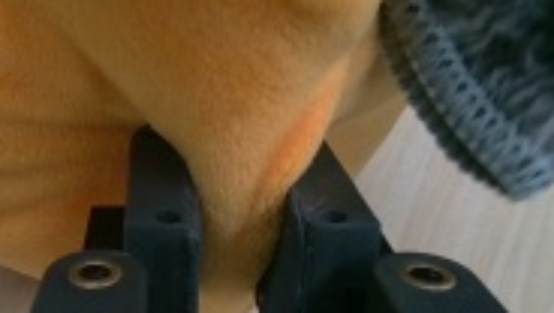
Q1. Depth reading at the spot at 10,94?
A1. 86 mm

Q2. How far into the scene is the spot at 314,16, counting from the camera?
A2. 74 mm

Q3. Please report the distance between the lens and the spot at 528,154.
A3. 96 mm

Q4. Give the depth of the spot at 106,79 relative to the camera.
A4. 87 mm

